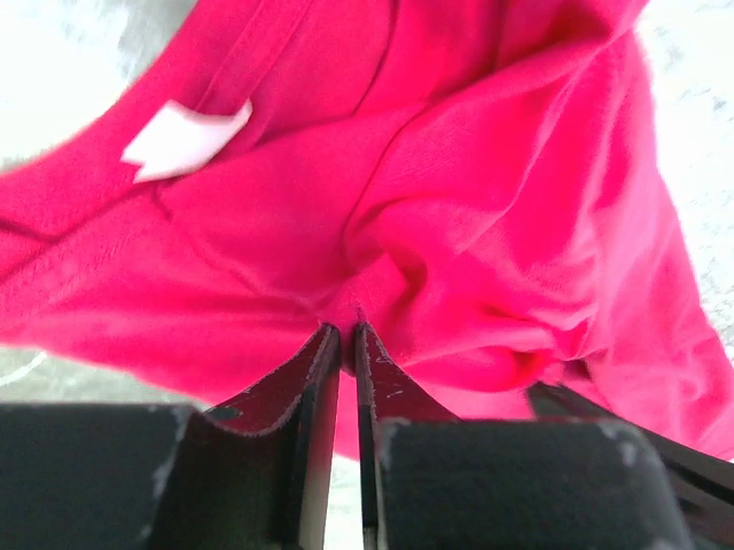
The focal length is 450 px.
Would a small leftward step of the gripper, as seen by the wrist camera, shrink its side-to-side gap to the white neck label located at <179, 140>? yes
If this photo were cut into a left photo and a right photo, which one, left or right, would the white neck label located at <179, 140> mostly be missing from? right
